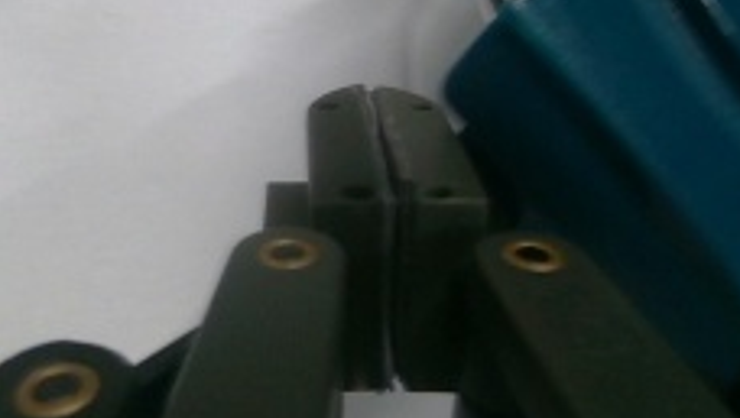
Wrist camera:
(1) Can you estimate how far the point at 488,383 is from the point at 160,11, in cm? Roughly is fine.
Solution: 10 centimetres
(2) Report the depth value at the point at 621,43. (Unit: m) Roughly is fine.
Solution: 0.08 metres
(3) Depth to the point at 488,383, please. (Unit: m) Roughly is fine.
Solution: 0.08 metres
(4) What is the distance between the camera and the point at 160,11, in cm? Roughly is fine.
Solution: 14 centimetres
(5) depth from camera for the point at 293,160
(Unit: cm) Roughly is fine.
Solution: 14 centimetres
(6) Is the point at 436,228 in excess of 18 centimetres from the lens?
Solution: no
